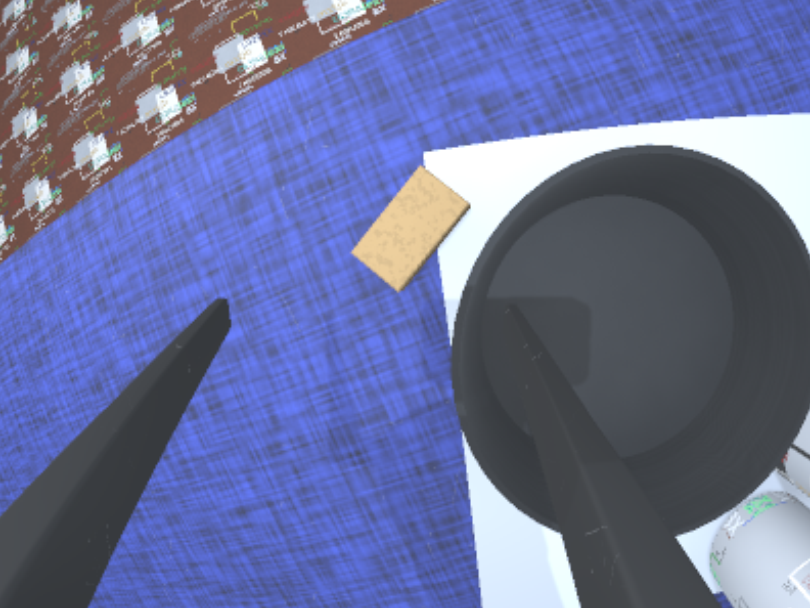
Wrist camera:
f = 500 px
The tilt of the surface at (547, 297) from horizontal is 0°.
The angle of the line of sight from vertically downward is 10°.
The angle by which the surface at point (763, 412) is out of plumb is 6°.
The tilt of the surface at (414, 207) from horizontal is 0°.
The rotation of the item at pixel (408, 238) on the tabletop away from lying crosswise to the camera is 51°.
